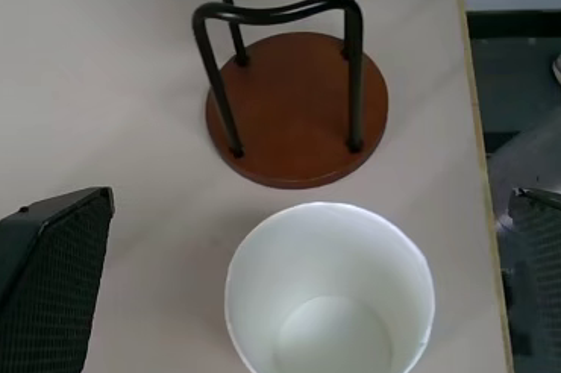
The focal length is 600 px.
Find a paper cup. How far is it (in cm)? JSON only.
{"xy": [328, 287], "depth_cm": 28.2}
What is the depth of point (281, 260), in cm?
24.8
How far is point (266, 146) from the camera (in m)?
0.335
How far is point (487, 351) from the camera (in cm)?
27.7
